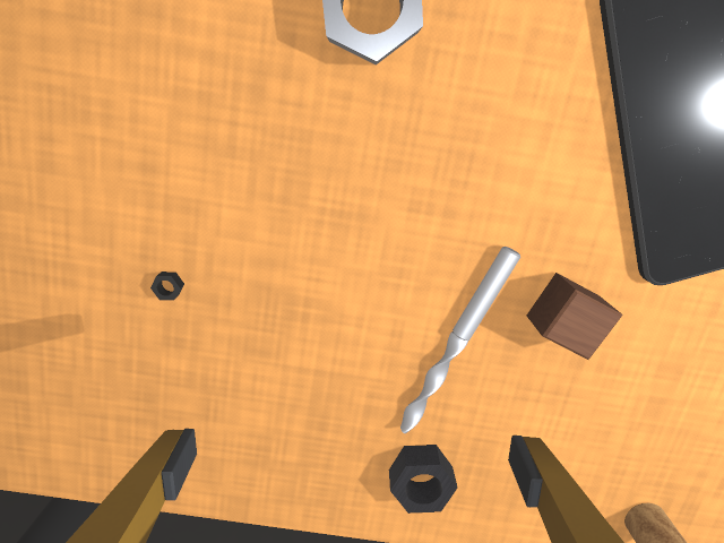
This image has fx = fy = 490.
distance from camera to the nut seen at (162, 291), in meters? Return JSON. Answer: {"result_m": 0.249}
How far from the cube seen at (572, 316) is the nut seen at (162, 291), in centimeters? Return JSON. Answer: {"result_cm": 19.9}
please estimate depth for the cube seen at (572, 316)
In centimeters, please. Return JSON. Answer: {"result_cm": 22.7}
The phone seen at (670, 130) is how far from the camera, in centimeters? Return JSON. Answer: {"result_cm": 21.8}
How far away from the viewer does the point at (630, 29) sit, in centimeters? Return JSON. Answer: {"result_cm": 20.6}
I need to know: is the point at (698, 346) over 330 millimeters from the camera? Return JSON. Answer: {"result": false}
